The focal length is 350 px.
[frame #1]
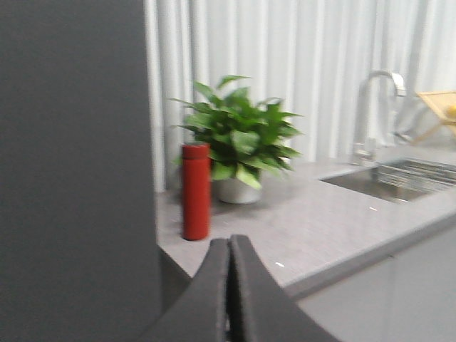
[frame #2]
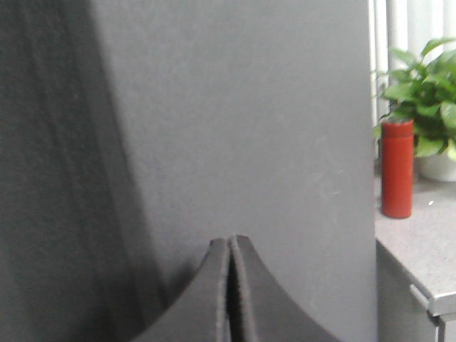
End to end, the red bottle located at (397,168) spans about 20.7cm.
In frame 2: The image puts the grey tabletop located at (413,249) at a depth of 64.4cm.
